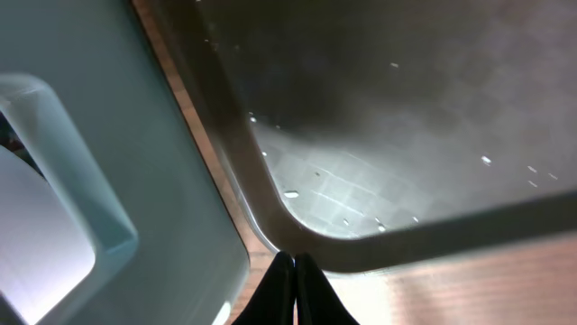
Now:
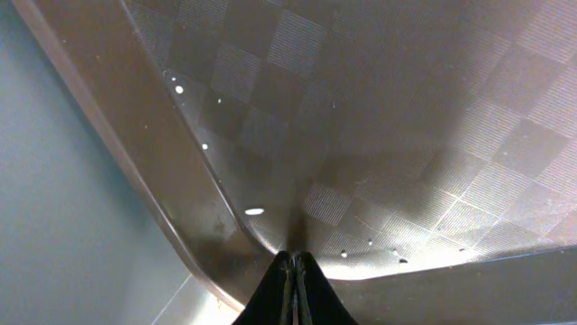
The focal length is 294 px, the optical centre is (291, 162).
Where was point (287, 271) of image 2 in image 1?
on the gripper
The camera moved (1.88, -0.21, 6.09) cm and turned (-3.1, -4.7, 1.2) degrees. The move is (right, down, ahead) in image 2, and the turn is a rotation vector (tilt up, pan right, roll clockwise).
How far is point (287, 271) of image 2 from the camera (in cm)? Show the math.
Same point in image 1: it moves with the camera, so can't triangulate
Depth by eye ≈ 7.8 cm
